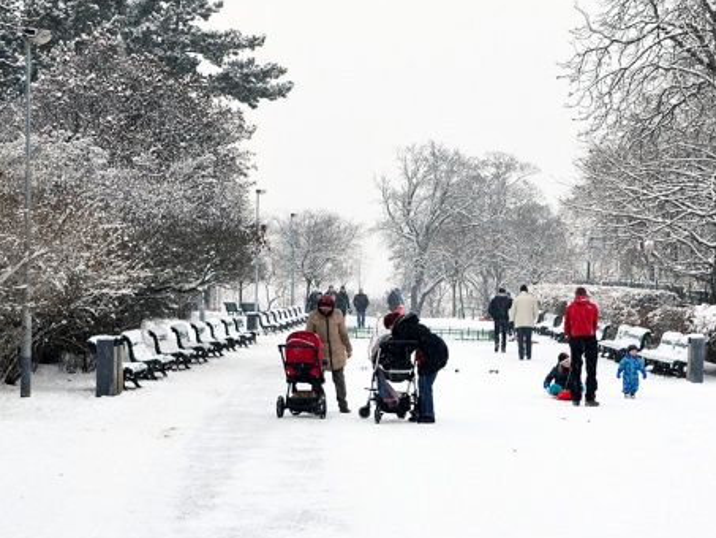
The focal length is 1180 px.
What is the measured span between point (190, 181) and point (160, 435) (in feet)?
90.8

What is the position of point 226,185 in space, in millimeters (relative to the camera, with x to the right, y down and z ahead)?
(-5450, -3450, 49209)

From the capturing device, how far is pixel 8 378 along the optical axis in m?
20.4

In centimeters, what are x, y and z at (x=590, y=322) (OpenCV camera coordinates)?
(345, 79, 1734)

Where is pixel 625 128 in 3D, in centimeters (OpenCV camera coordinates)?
(719, -377, 3143)

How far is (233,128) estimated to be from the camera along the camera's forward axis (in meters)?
48.9

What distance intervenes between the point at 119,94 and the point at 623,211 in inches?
704

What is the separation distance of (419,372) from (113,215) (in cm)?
1264

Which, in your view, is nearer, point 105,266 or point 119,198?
point 105,266

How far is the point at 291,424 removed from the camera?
15232mm

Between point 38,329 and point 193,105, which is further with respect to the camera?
point 193,105

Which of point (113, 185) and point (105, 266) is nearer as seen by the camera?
point (105, 266)

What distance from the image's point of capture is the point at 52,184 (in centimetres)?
3145

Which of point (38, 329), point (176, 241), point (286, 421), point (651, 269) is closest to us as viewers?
point (286, 421)

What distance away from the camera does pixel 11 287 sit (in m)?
18.0

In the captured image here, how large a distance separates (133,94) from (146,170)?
9.51ft

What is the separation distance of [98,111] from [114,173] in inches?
249

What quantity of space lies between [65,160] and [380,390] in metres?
20.8

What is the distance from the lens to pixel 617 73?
98.4ft

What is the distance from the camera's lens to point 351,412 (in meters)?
17.1

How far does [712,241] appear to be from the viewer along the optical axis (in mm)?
36777

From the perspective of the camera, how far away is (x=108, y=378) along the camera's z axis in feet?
60.9

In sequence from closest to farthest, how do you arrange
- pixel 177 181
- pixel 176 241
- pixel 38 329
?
pixel 38 329 < pixel 176 241 < pixel 177 181
